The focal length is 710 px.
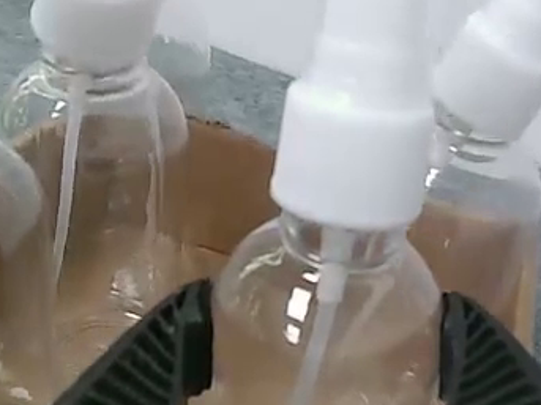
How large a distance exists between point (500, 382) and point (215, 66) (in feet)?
0.990

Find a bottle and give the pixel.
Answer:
(332, 241)

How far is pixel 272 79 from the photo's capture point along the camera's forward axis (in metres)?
0.372

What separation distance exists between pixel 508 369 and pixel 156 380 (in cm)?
5.0

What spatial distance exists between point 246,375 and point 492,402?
0.145ft

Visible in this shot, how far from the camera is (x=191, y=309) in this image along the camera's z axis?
0.395 ft

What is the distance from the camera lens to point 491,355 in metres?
0.107

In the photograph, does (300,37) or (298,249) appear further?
(300,37)

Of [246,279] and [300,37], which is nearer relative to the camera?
[246,279]

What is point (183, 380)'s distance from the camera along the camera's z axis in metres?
0.113

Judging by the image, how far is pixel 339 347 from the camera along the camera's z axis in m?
0.118

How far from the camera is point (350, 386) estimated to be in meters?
0.122

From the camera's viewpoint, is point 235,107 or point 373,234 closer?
point 373,234

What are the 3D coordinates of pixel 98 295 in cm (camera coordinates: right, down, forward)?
(-5.3, 2.9, 23.1)

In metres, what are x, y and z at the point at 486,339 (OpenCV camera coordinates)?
(0.034, 0.022, 0.112)

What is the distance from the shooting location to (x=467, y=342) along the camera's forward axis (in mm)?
111

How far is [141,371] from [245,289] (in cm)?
2.2

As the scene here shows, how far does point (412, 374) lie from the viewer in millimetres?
125
